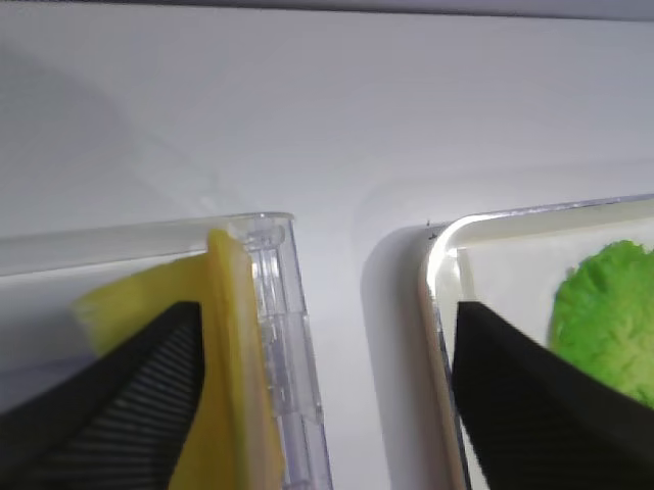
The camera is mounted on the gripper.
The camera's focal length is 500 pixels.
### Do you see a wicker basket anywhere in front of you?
No, there is no wicker basket in view.

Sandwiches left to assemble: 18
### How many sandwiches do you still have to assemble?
18 sandwiches

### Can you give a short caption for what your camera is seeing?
Dark gripper fingers hover over a pale surface with two containers, one holding something flat and yellow and the other something leafy and green.

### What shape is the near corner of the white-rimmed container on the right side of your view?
The corner is rounded.

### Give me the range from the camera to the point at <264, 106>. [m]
0.222 m.

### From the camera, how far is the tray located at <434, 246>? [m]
0.210 m.

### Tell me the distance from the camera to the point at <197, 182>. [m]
0.207 m.

